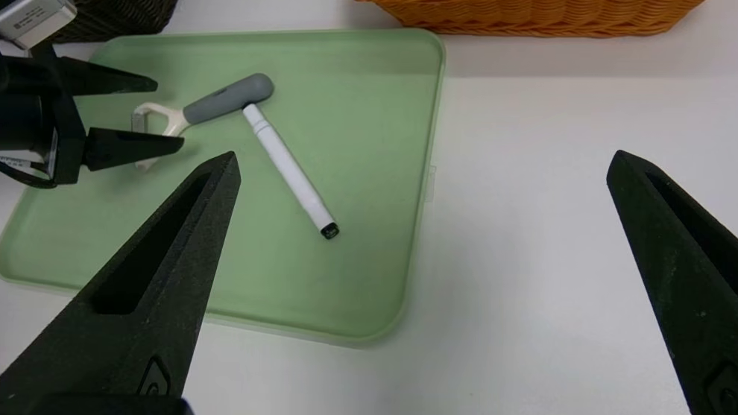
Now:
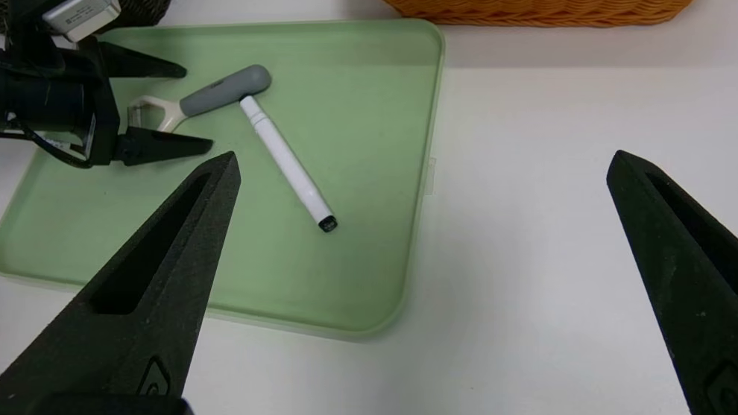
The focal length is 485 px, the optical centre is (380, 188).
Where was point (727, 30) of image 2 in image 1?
[722, 41]
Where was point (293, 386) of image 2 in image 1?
[295, 391]
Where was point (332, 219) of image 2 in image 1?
[334, 226]
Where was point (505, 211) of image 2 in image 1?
[505, 218]
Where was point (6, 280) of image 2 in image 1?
[11, 286]
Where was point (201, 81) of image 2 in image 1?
[205, 89]
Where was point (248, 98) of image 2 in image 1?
[251, 106]
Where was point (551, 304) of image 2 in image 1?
[550, 310]
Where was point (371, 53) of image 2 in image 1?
[373, 62]
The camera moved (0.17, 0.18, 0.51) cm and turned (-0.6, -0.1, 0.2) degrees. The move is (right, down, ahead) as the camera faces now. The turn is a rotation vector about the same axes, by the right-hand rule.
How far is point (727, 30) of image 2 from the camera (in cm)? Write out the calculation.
Match in image 1: (722, 41)
Lens distortion: small
Without the rotation = (722, 41) rotated by (0.6, 0.1, -0.2) degrees = (724, 34)
Shift in y = 34 - 30 = 4 px, too small to triangulate
Depth by eye ≈ 36.0 cm
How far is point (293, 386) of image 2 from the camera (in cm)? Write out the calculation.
Match in image 1: (295, 391)
Lens distortion: small
Without the rotation = (295, 391) rotated by (0.6, 0.1, -0.2) degrees = (297, 385)
Shift in x = 297 - 293 = 4 px, too small to triangulate
Depth by eye ≈ 32.5 cm
